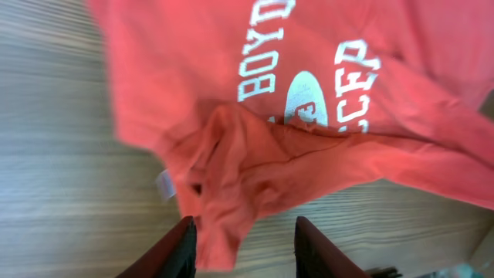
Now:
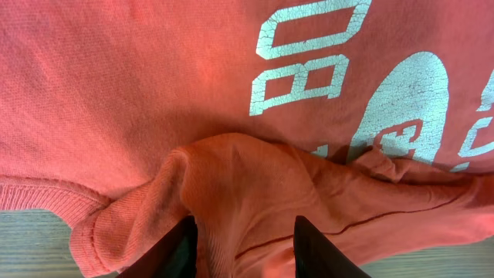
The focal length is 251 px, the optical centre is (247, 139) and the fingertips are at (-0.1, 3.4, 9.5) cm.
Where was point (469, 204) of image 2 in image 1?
[349, 145]
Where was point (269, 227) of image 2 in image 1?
[254, 158]
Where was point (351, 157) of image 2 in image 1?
[286, 122]
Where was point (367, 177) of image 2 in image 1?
[294, 129]
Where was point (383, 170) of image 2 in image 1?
[301, 125]
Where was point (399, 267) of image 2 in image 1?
[337, 212]
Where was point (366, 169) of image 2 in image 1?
[293, 126]
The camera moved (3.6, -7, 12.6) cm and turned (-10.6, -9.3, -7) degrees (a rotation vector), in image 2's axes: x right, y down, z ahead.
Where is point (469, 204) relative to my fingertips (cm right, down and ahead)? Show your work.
Match in image 1: (349, 145)
Lens distortion: small
Without the rotation = (349, 145) rotated by (10.6, 9.3, 7) degrees = (403, 113)
Disparity in y = 113 − 204 = -91 px
Pixels from centre = 113 − 139 = -26 px
Depth = (focal length × move down − pixels from centre × move ahead) / disparity = (251 × (-7) − (-26) × 12.6) / (-91) = (-1757 − (-327.6)) / (-91) = -1429.4 / (-91) = 15.7 cm
Right of the camera ≈ 14.1 cm
Down from the camera ≈ 4.1 cm
From the fingertips = (right, down, depth) − fingertips = (14.1, 4.1, 15.7) − (-0.1, 3.4, 9.5) = (14.2, 0.7, 6.2) cm
Between the fingers? no
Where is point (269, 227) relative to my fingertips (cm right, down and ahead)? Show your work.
Match in image 1: (254, 158)
Lens distortion: small
Without the rotation = (254, 158) rotated by (10.6, 9.3, 7) degrees = (296, 115)
Disparity in y = 115 − 227 = -112 px
Pixels from centre = 115 − 139 = -24 px
Depth = (focal length × move down − pixels from centre × move ahead) / disparity = (251 × (-7) − (-24) × 12.6) / (-112) = (-1757 − (-302.4)) / (-112) = -1454.6 / (-112) = 13.0 cm
Right of the camera = (x − centre x) × depth / focal length = (269 − 247) × 13.0 / 251 = 1.1 cm
Down from the camera = (y − centre y) × depth / focal length = (227 − 139) × 13.0 / 251 = 4.6 cm
From the fingertips = (right, down, depth) − fingertips = (1.1, 4.6, 13.0) − (-0.1, 3.4, 9.5) = (1.2, 1.2, 3.5) cm
Between the fingers? no
